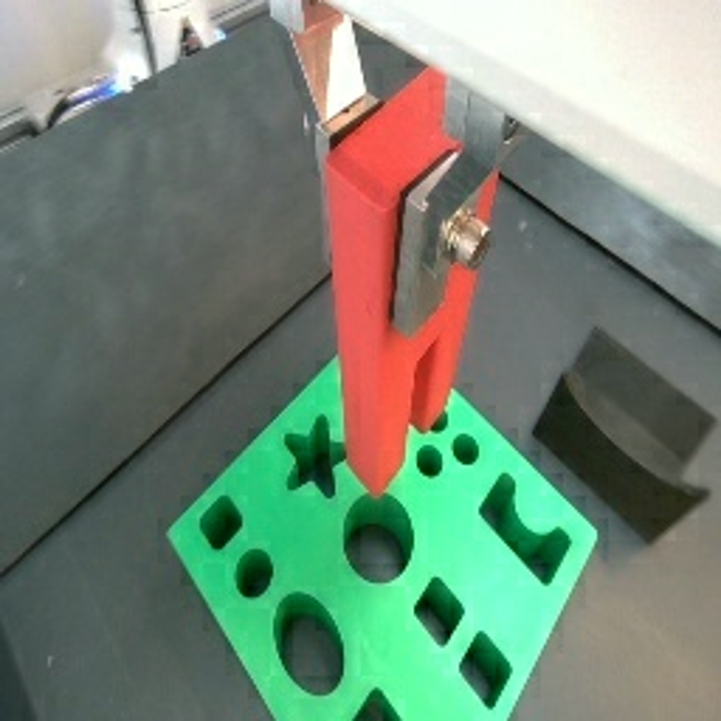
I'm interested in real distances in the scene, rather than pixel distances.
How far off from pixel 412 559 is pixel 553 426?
174 mm

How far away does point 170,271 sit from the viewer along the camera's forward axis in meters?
0.414

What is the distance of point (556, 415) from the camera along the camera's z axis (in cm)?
39.4

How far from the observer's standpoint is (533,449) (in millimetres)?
420

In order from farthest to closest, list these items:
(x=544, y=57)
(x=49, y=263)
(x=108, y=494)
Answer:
(x=108, y=494)
(x=49, y=263)
(x=544, y=57)

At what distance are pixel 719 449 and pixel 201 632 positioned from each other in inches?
19.23

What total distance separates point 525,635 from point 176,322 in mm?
352

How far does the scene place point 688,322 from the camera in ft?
1.621

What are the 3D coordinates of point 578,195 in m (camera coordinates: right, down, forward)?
(0.287, -0.160, 0.555)

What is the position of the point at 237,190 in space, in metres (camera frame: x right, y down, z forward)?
(-0.115, -0.131, 0.442)

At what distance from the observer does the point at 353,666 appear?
0.288m

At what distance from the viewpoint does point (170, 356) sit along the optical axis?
41.6cm

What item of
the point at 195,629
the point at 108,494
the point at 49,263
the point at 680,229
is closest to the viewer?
the point at 195,629

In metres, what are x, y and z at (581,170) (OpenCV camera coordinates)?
(0.291, -0.184, 0.555)

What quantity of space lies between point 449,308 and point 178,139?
33.8 cm

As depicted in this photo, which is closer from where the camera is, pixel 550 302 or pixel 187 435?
pixel 187 435

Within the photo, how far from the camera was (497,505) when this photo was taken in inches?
14.81

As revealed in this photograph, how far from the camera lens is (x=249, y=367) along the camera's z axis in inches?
17.84

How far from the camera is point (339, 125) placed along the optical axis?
0.424 ft

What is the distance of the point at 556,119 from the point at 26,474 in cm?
42.9

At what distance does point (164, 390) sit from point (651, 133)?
41.6 centimetres

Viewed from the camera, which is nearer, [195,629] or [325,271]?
[195,629]

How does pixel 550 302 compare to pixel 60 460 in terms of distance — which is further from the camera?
pixel 550 302
